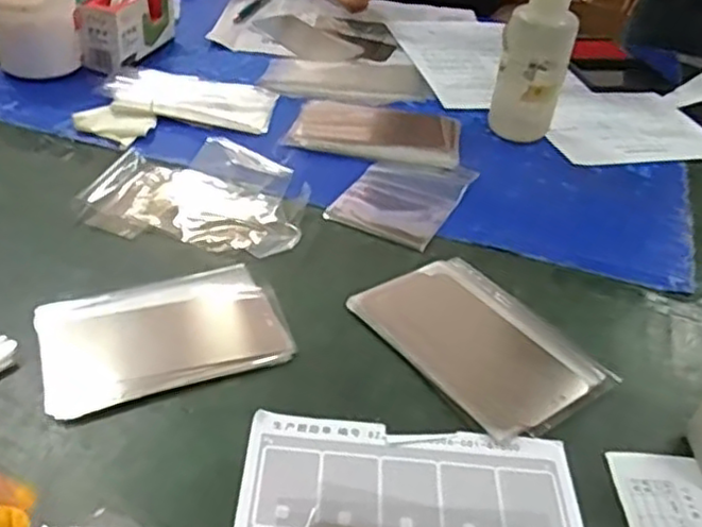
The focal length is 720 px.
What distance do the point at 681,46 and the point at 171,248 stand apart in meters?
0.92

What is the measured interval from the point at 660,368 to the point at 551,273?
0.13m

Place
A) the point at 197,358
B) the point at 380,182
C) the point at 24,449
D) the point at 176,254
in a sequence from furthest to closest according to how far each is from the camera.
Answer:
the point at 380,182 > the point at 176,254 > the point at 197,358 > the point at 24,449

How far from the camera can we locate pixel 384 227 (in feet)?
2.20

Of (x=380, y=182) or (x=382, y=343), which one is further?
(x=380, y=182)

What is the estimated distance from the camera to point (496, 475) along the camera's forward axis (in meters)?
0.47

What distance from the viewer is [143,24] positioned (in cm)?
89.1

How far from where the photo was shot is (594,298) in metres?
0.62

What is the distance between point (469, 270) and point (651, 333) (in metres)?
0.15

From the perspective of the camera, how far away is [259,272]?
0.60 metres

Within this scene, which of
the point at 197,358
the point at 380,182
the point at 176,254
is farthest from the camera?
the point at 380,182

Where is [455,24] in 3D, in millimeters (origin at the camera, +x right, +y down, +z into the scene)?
(158, -363, 1108)

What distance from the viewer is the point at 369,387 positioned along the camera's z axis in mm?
518

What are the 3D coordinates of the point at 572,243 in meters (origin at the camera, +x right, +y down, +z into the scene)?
(0.205, -0.018, 0.677)

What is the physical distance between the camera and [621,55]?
1049 millimetres

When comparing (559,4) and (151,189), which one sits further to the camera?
(559,4)

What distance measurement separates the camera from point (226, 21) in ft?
3.40

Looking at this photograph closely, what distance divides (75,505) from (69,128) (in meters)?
0.47

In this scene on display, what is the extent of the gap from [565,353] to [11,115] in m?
0.62

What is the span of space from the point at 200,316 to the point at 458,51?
64.6 centimetres

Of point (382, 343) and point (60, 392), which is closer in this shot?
point (60, 392)

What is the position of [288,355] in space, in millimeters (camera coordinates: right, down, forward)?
(-46, 68, 531)

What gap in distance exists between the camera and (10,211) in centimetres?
64.1
